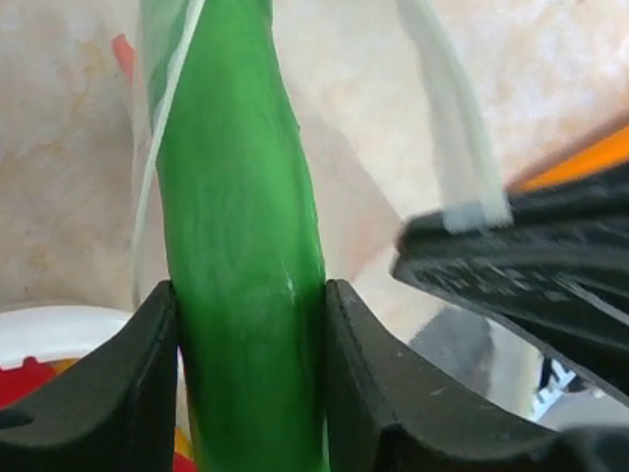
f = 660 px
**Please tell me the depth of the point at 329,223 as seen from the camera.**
42.7 centimetres

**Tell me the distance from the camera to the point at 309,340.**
13.6 centimetres

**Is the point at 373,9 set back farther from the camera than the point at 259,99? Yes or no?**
yes

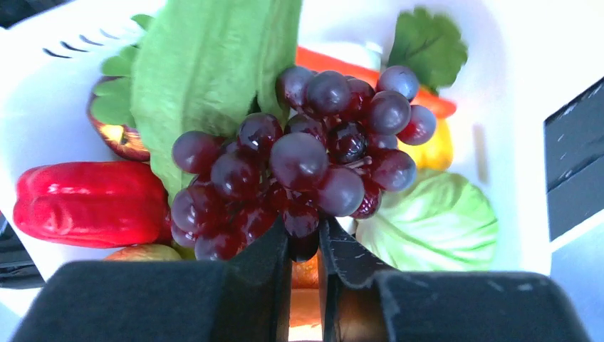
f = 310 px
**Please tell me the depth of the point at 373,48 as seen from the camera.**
27.1 centimetres

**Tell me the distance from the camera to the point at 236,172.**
12.4 centimetres

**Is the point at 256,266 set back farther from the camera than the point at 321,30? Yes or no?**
no

